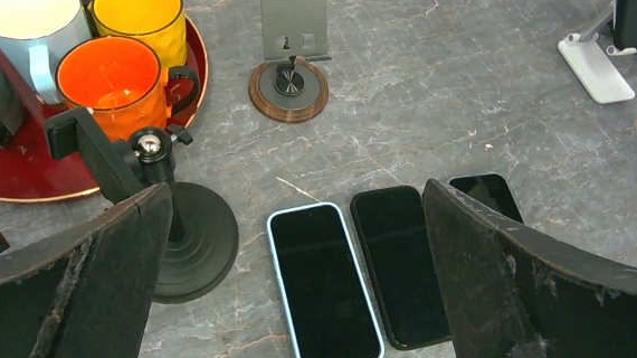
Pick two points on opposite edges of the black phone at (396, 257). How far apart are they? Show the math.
Real size ≈ 14.9 cm
Edges: (382, 189), (416, 346)
Apparent size = √((416 − 382)² + (346 − 189)²) = 161 px
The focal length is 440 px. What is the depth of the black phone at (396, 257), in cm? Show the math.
Distance from the camera = focal length × real size / apparent size = 440 × 14.9 / 161 = 40.7 cm
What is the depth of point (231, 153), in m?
0.464
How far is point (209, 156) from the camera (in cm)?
45.9
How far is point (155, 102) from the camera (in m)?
0.405
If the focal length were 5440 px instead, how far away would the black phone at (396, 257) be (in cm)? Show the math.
Distance from the camera = focal length × real size / apparent size = 5440 × 14.9 / 161 = 503.5 cm
